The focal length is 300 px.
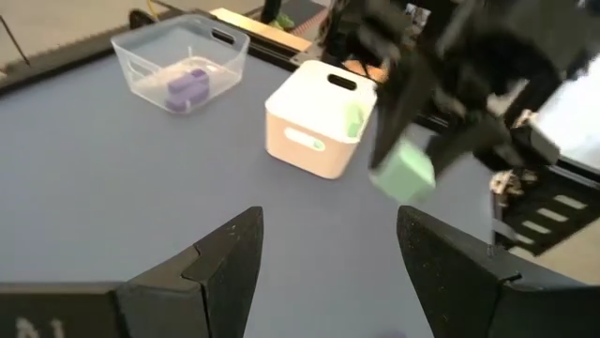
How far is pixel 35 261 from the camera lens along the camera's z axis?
0.291m

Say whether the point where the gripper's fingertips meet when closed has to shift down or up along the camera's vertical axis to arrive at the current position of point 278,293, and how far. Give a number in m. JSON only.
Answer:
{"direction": "down", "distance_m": 0.107}

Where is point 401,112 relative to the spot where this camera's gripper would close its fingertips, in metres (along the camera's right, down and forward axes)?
(0.059, -0.060, 0.100)

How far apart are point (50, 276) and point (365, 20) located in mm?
359

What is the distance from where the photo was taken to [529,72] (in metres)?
0.199

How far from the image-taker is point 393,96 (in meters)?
0.231

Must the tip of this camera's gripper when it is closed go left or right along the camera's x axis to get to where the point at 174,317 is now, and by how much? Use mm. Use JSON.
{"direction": "left", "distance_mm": 31}

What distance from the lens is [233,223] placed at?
91mm

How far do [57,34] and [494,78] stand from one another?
2794 millimetres

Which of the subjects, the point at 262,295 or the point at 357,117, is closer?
the point at 262,295

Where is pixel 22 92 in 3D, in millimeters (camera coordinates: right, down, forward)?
(-421, -119, 452)

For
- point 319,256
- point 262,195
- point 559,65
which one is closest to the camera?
point 559,65

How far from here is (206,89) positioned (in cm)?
50.3

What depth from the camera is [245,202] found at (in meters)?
0.391

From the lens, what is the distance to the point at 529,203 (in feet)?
1.968

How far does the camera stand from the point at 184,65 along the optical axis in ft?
1.937

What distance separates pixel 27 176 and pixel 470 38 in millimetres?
475

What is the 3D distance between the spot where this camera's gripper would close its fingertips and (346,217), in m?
0.303

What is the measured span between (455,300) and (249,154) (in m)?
0.403

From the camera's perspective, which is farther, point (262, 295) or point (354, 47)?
point (262, 295)

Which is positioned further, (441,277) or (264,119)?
(264,119)

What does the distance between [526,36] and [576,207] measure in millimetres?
561

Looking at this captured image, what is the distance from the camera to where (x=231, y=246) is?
7.5 cm

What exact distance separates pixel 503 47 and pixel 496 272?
0.194 m

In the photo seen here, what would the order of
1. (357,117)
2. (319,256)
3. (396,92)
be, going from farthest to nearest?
(357,117), (319,256), (396,92)

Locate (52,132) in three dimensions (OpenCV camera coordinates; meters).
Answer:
(-0.341, -0.053, 0.409)

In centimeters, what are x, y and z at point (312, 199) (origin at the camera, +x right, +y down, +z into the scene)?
(1.4, 3.7, 41.6)
